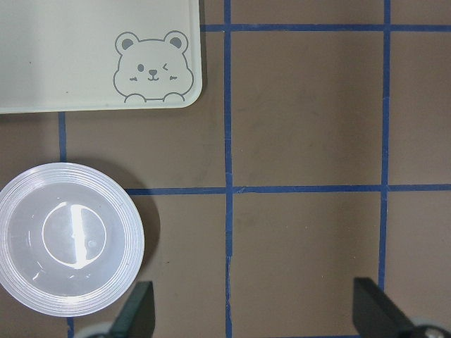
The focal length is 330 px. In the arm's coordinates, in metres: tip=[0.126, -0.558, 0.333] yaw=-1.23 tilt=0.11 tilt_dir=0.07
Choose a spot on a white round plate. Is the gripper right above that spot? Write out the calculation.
White round plate: at (72, 235)
Where the gripper would land: (229, 205)
Offset right in the image ≈ -0.235 m
Offset up in the image ≈ -0.039 m
Image right, in the arm's axes = (cos(yaw), sin(yaw)) = (cos(-1.23), sin(-1.23)) = (0.334, -0.942)
Image up, in the arm's axes = (-sin(yaw), cos(yaw)) = (0.942, 0.334)
Move = offset right × image right + offset up × image up = -0.235 × (0.334, -0.942) + (-0.039) × (0.942, 0.334) = (-0.115, 0.208) m
New position = tip + move = (0.126, -0.558) + (-0.115, 0.208) = (0.011, -0.350) m
Length of the move = √((-0.115)² + 0.208²) = 0.238 m
Lined up (within 0.02 m)? 0.238 ≥ 0.02, so no
